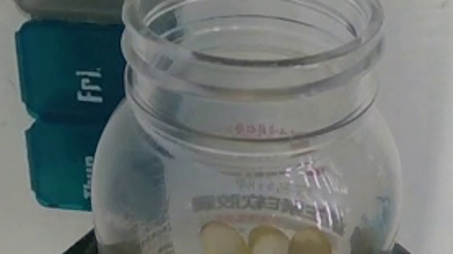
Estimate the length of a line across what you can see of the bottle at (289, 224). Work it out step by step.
True size ≈ 4.7 cm
Edges: (95, 224), (396, 224)
Size in the image = 396 − 95 = 301 px
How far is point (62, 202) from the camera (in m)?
0.191
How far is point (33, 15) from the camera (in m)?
0.169
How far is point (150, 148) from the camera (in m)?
0.086
